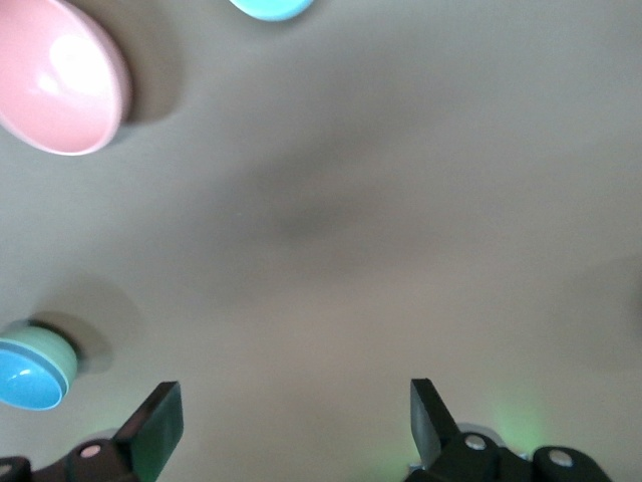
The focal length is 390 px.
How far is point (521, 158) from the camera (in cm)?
35.6
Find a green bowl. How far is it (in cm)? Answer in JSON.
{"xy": [52, 346], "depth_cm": 55.7}
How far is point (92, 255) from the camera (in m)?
0.505
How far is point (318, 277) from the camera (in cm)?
46.6
